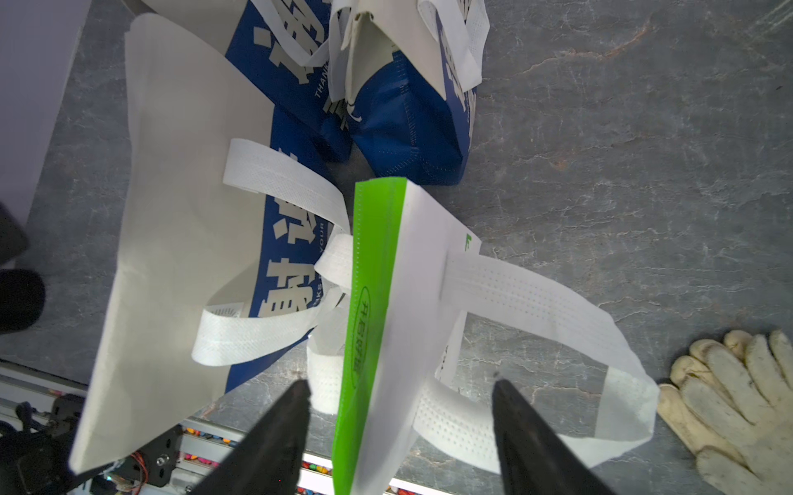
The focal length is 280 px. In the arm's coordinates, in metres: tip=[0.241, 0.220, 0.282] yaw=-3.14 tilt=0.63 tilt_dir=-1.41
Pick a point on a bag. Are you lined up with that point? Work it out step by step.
Bag: at (232, 212)
Spot straight below the gripper: (423, 316)
Gap right in the image: about -0.112 m
Gap up in the image: about 0.077 m
Image right, in the arm's axes = (cos(yaw), sin(yaw)) = (cos(-3.14), sin(-3.14)) = (-1.000, -0.002)
Image up, in the arm's axes = (-sin(yaw), cos(yaw)) = (0.002, -1.000)
Move = gap right * image right + gap up * image up = -0.112 * (-1.000, -0.002) + 0.077 * (0.002, -1.000) = (0.112, -0.077) m
Goal = tip + move = (0.241, 0.220) + (0.112, -0.077) = (0.353, 0.143) m
Distance to move = sqrt(0.112^2 + (-0.077)^2) = 0.136 m
Lined up (within 0.02 m)? 0.136 >= 0.02, so no
